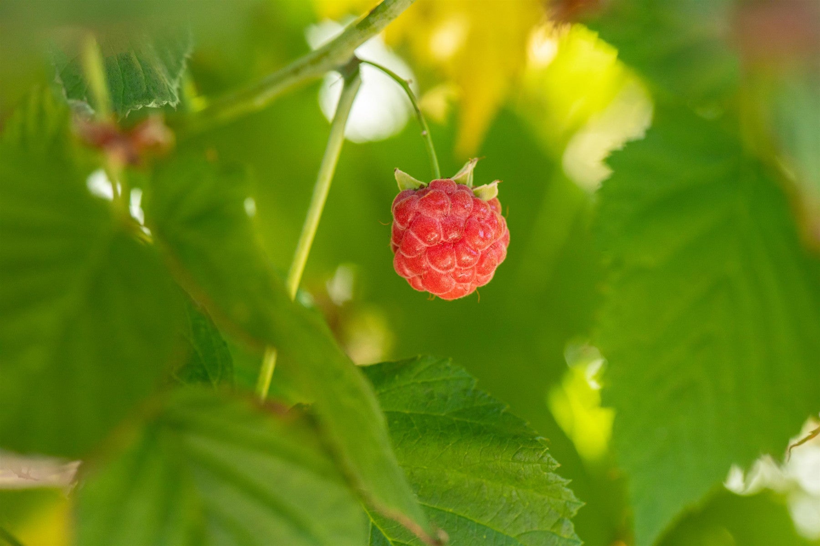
What's the depth to the green calyx at <456, 178>? Report lengths in centimeters.
Around 17.2 cm
Depth comparison between the fruit stem at <315, 206> and the spot at <711, 124>: which is farther?
The spot at <711, 124>
How far would I have to move to get from the ripe raspberry fruit at <448, 233> to the green calyx at <456, 178> in a straight line? Report lengths in centimeters.
Around 1.0 cm
Which lies at a shorter distance from the camera: the ripe raspberry fruit at <448, 233> or the spot at <248, 265>?
The spot at <248, 265>
How far from the fruit stem at <315, 206> is the spot at <248, 265>? Report lengths in centimeters.
Around 3.5 cm
Could you figure out which of the spot at <424, 409> and the spot at <772, 363> is farther away?
The spot at <772, 363>
